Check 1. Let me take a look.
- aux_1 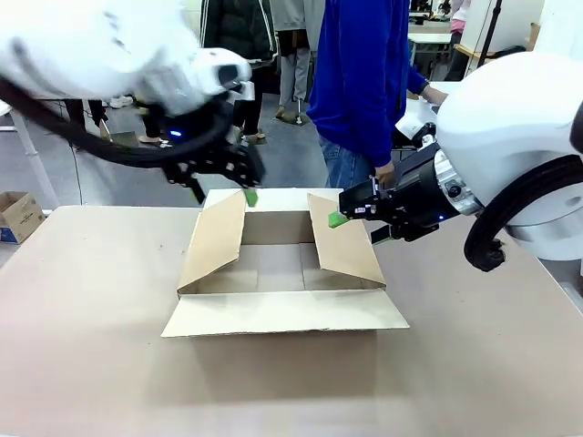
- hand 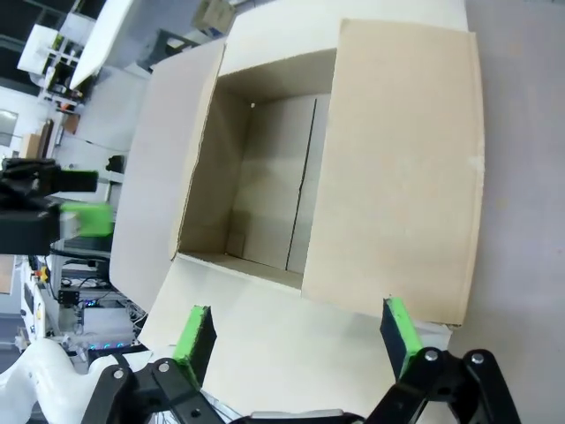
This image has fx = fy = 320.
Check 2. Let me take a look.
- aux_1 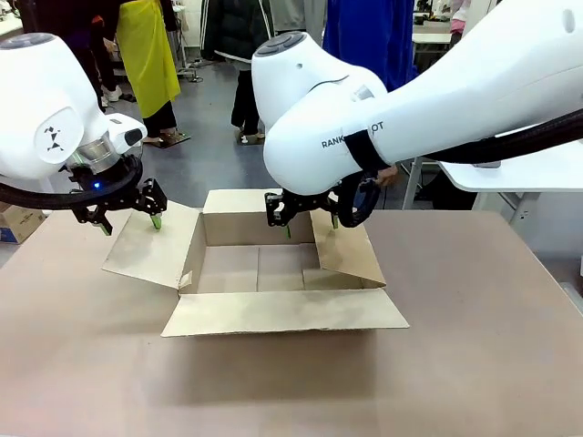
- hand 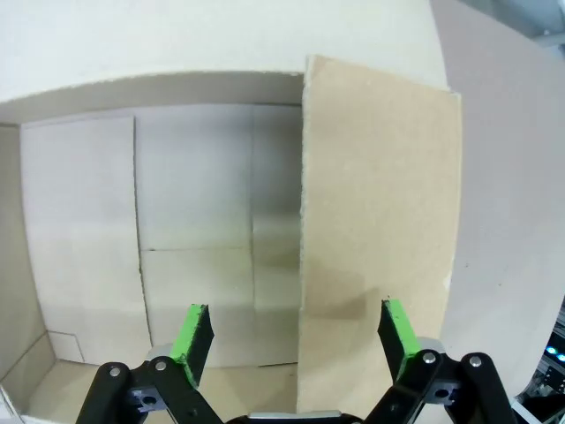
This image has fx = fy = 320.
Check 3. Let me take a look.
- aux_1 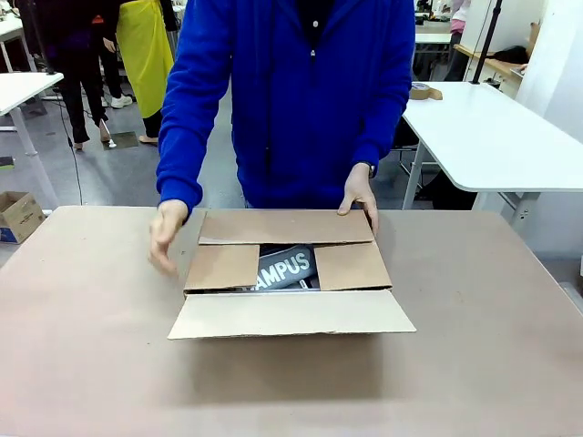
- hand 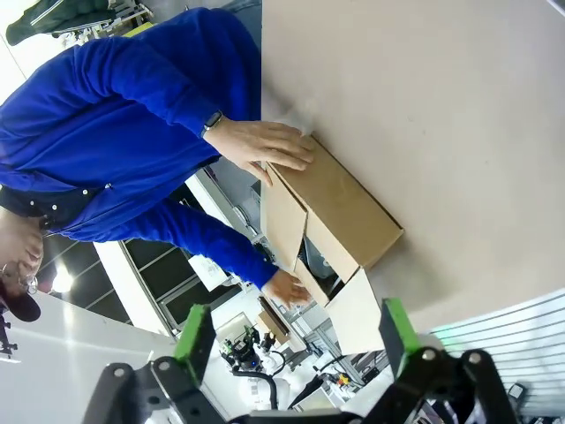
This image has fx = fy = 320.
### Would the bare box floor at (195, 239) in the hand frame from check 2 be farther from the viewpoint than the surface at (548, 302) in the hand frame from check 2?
no

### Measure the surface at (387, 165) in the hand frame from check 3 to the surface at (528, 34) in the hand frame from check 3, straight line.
287 mm

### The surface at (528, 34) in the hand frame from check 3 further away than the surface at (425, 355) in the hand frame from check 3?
yes

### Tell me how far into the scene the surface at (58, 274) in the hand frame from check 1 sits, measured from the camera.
1540 mm

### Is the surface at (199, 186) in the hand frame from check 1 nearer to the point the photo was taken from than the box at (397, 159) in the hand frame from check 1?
no

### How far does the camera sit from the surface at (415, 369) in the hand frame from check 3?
89 mm

